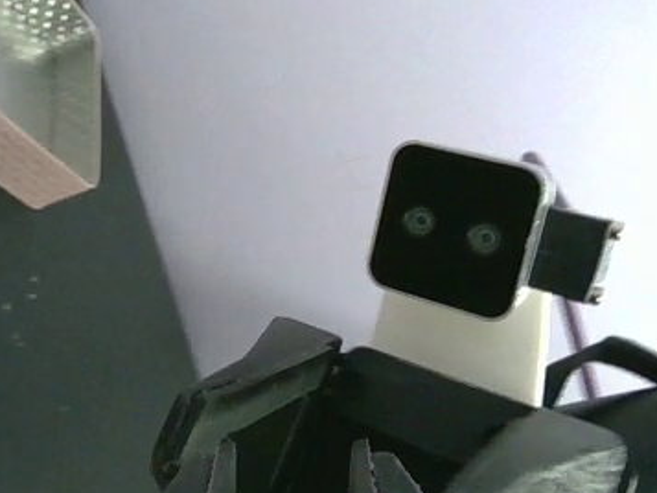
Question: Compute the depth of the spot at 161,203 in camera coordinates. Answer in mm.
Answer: Roughly 767mm

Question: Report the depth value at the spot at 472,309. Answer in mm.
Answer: Roughly 197mm

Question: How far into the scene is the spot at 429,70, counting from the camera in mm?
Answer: Roughly 709mm

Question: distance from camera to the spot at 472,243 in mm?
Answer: Roughly 195mm

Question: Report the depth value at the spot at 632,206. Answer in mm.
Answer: Roughly 691mm

